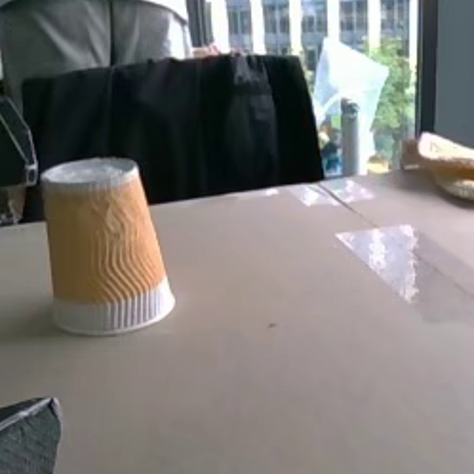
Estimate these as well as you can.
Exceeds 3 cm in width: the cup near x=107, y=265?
Yep
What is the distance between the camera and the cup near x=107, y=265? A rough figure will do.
41 cm
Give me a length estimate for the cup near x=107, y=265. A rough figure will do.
10 cm
